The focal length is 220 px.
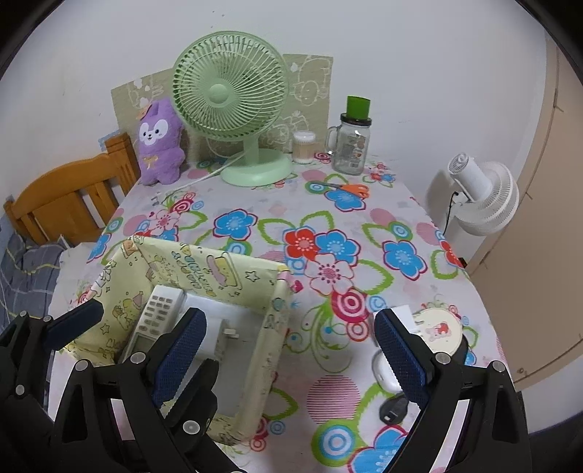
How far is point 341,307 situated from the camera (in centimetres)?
26.9

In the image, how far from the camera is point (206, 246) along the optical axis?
13.28 inches

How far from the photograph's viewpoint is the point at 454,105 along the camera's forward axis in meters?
0.465

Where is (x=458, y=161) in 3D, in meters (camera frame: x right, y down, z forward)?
(0.526, -0.272, 0.511)

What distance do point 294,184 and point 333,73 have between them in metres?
0.324

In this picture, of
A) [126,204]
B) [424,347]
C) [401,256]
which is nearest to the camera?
[424,347]

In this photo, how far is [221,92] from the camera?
275mm

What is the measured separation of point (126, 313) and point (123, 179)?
50.6cm

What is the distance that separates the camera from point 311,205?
0.413 metres

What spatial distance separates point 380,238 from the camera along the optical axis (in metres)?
0.355

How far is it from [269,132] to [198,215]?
31.1 centimetres

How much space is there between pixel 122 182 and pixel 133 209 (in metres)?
0.201

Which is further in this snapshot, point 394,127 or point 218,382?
point 394,127

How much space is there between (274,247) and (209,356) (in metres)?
0.189

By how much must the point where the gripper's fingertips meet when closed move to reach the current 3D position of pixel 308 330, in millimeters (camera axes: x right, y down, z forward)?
(21, 58, 121)

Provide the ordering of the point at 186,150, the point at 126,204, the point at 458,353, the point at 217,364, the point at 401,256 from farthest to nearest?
the point at 186,150
the point at 126,204
the point at 401,256
the point at 458,353
the point at 217,364

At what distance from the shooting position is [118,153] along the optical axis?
444mm

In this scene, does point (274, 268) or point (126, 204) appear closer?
point (274, 268)

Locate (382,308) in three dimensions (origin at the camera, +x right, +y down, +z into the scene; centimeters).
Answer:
(12.1, 7.7, 26.7)

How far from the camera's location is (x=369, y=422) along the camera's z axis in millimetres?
171

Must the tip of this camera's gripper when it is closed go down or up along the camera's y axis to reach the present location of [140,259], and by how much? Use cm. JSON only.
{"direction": "up", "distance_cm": 2.3}

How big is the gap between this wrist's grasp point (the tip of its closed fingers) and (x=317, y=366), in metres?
0.132

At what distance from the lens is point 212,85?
267 mm

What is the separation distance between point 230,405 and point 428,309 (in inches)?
10.19

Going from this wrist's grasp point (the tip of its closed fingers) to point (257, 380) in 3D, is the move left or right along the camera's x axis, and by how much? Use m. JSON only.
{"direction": "left", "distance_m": 0.022}

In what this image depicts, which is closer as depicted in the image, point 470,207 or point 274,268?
point 274,268

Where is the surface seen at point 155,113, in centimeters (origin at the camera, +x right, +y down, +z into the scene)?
(-33.0, -33.4, 40.4)
